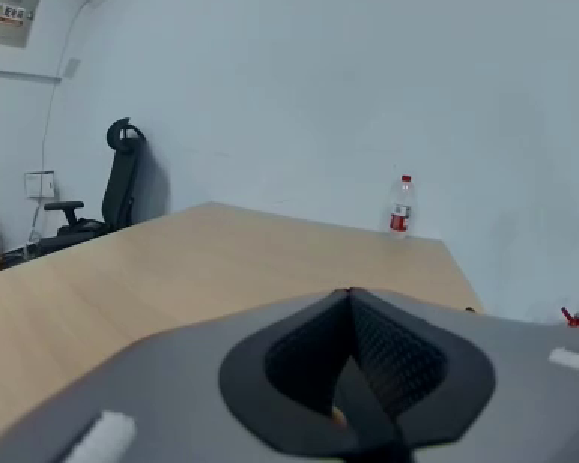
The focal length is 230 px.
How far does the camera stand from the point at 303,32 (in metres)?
0.680

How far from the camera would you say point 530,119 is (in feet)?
1.485

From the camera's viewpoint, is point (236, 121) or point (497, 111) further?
point (236, 121)

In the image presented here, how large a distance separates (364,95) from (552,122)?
764mm

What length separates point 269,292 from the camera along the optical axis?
1.603 ft

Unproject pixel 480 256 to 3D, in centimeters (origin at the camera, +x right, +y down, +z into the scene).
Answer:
(71.6, 13.4, 68.9)

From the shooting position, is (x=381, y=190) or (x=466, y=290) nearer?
(x=466, y=290)

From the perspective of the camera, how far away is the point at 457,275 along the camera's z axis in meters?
0.509

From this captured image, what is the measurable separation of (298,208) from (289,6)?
849 mm

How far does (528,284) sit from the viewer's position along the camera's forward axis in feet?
2.090

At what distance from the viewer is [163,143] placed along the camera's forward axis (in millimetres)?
1111

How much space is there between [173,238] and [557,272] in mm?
1471

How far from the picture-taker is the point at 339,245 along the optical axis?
0.699 m

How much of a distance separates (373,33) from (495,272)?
1069mm

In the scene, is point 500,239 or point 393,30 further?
point 500,239

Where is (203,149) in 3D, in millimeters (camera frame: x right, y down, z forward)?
(-408, -359, 1016)

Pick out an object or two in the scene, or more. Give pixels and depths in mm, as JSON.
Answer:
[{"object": "bottle", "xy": [400, 203], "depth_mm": 700}]

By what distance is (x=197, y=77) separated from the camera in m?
0.919
